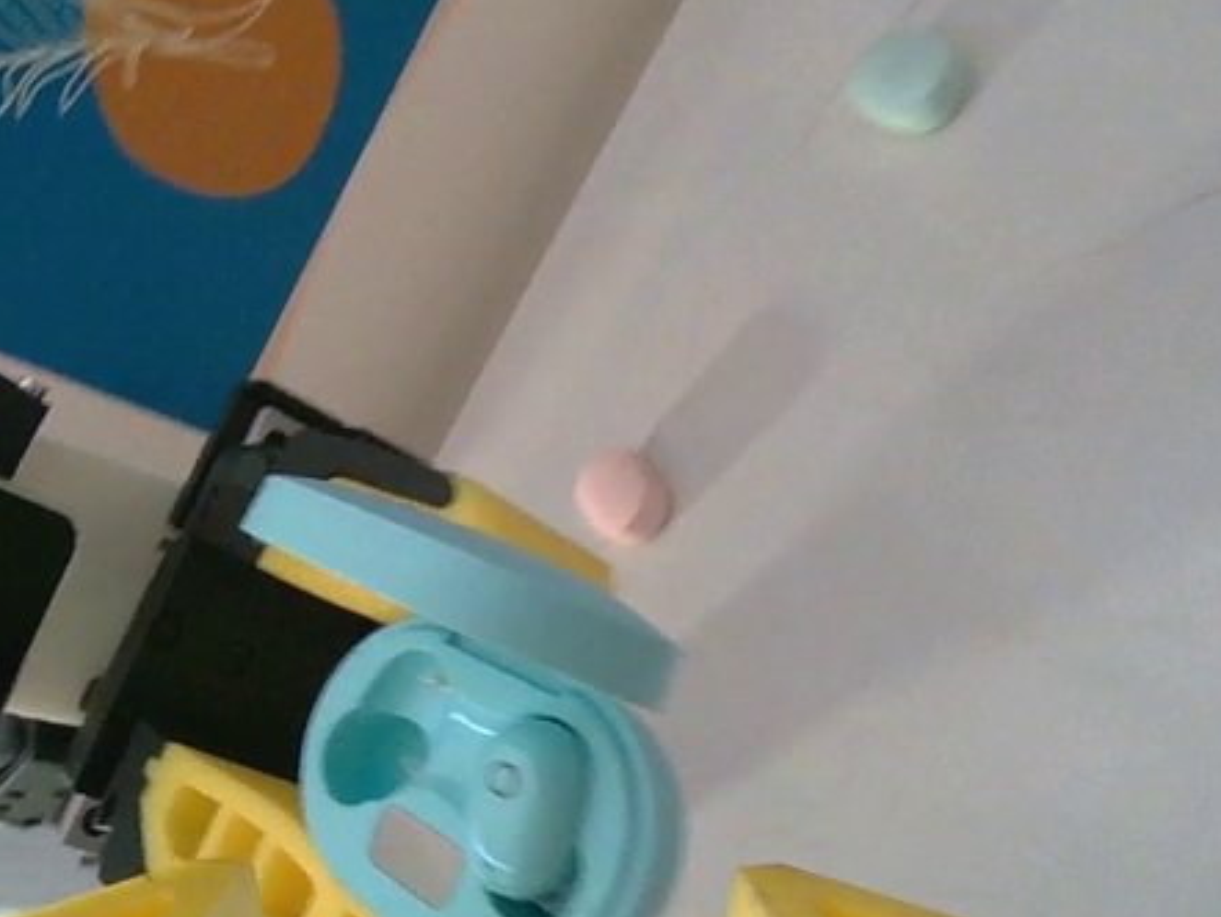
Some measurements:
Question: Depth to the earbud at (x=534, y=766), please. Roughly is fine. Don't use digits.
Answer: thirteen centimetres

Question: What's the depth to the lid at (x=468, y=581)? Roughly is fine. Don't use digits.
Answer: eleven centimetres

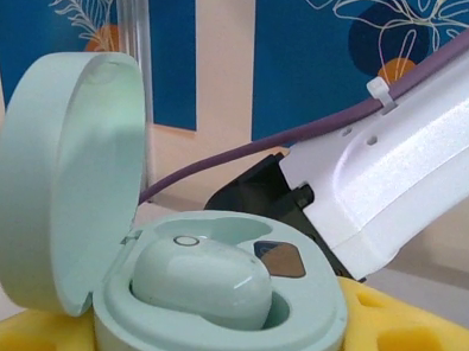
Question: Depth to the seated earbud at (x=209, y=279), please. Roughly is fine. Don't use digits.
Answer: seven centimetres

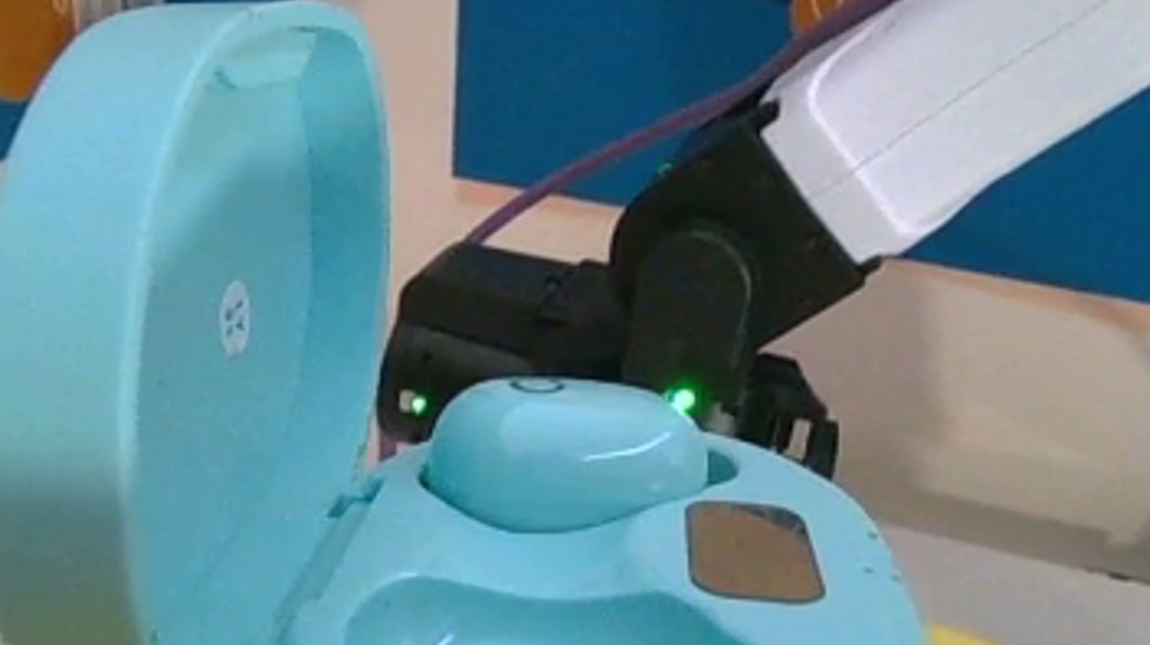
Question: Depth to the lid at (x=178, y=289), please. Roughly is fine. Don't use digits.
Answer: eight centimetres

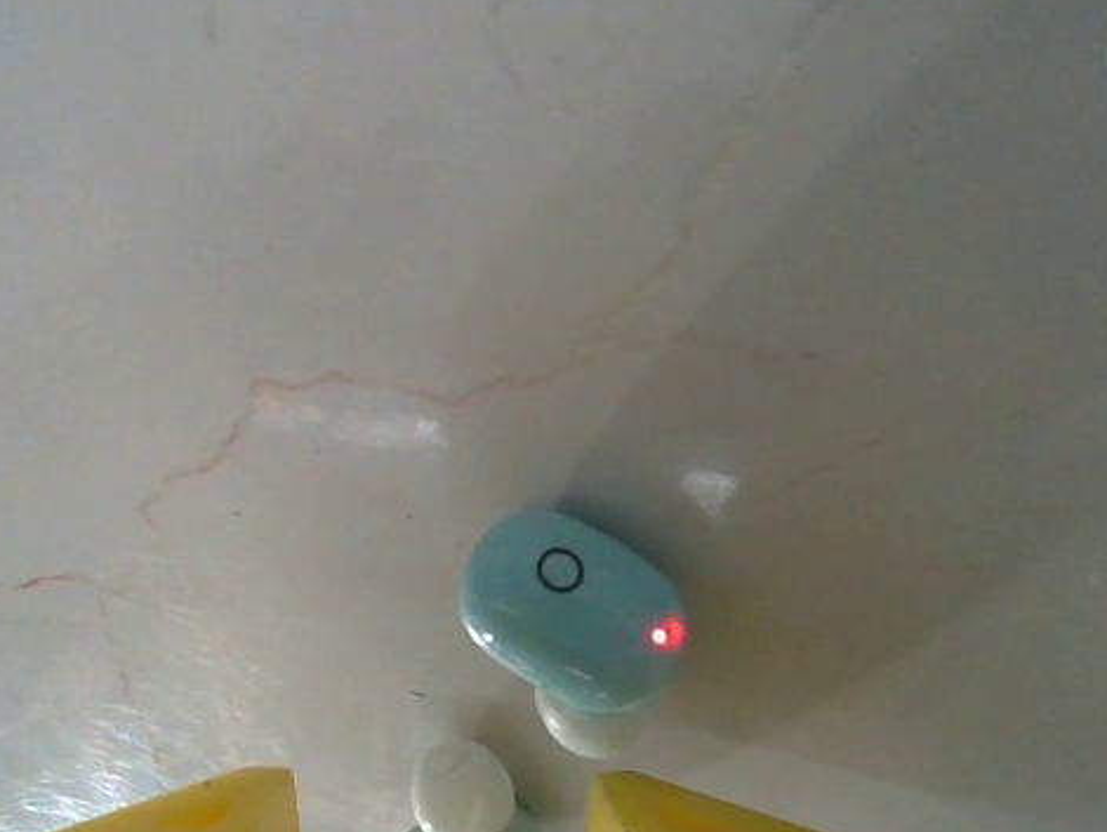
Question: Depth to the tiny pale blue plastic earbud at (x=561, y=599), please. Roughly is fine. Don't use digits.
Answer: eight centimetres

